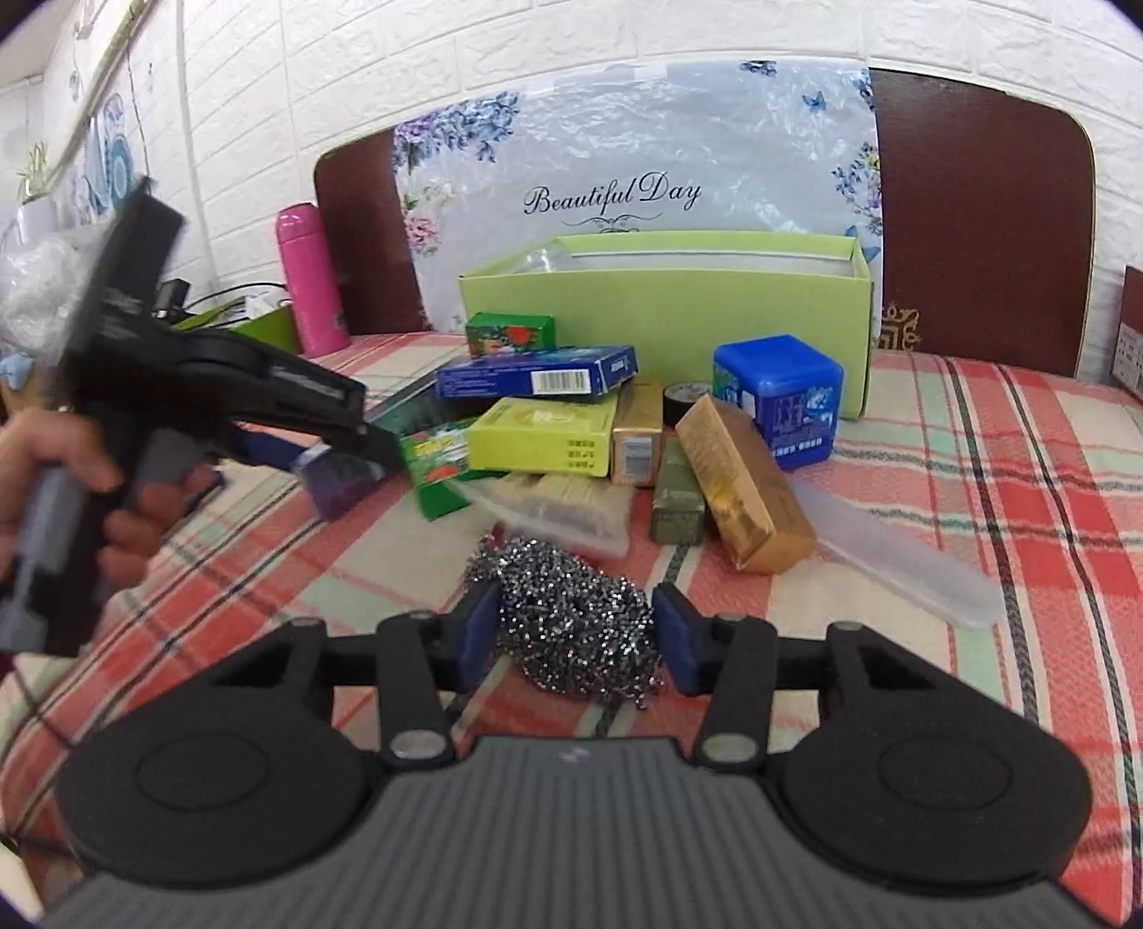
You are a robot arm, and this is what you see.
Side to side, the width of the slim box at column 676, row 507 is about 2.0 cm.
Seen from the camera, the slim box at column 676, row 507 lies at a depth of 22.1 cm.
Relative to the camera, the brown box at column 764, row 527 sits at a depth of 18.9 cm.
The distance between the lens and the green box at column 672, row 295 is 30.2 cm.
